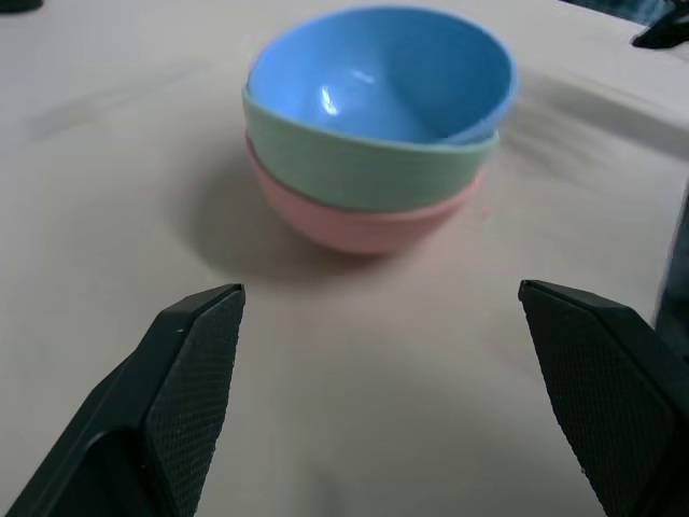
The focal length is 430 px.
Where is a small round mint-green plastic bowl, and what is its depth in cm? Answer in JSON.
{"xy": [338, 169], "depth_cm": 17.7}
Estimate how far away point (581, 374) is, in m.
0.077
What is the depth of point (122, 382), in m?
0.061
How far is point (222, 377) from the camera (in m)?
0.084
